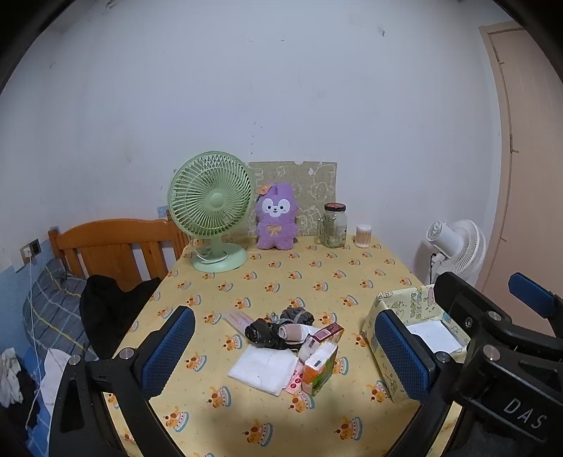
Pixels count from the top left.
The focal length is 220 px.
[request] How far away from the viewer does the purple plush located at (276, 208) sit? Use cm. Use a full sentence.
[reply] The camera sees the purple plush located at (276, 208) at a depth of 69.0 centimeters.
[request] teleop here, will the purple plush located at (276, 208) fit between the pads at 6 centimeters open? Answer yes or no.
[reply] No
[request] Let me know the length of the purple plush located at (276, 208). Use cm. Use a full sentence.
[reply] Based on the photo, the length of the purple plush located at (276, 208) is estimated at 21.9 centimeters.
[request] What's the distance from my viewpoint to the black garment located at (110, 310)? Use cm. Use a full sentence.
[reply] Measured from the camera, the black garment located at (110, 310) is 61.9 centimeters away.
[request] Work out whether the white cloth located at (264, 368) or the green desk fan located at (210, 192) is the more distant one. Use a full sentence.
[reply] Of the white cloth located at (264, 368) and the green desk fan located at (210, 192), the more remote from the camera is the green desk fan.
